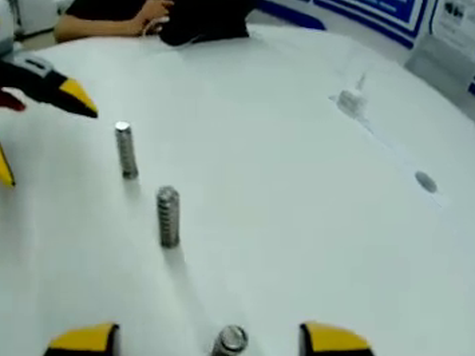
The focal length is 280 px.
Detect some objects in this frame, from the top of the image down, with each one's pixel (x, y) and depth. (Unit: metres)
- silver metal bolt: [123, 135]; 0.228 m
- silver metal bolt: [167, 198]; 0.179 m

